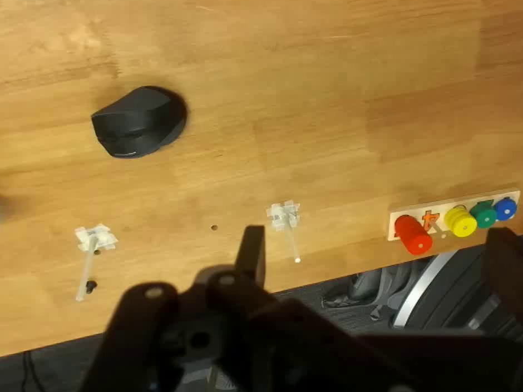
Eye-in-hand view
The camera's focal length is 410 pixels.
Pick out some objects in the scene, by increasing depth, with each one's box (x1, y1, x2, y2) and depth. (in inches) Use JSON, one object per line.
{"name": "black computer mouse", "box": [91, 86, 187, 158], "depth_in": 17.2}
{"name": "white plastic device", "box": [75, 224, 118, 301], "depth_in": 21.3}
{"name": "white zip tie mount", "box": [75, 224, 118, 252], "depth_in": 21.4}
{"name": "red cylinder", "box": [394, 215, 433, 255], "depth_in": 22.6}
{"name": "white zip tie mount", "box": [267, 200, 301, 263], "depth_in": 22.9}
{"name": "yellow cylinder", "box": [445, 206, 477, 237], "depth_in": 23.7}
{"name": "wooden peg board", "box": [388, 189, 521, 241], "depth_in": 24.4}
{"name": "blue cylinder", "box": [494, 197, 517, 221], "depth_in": 24.7}

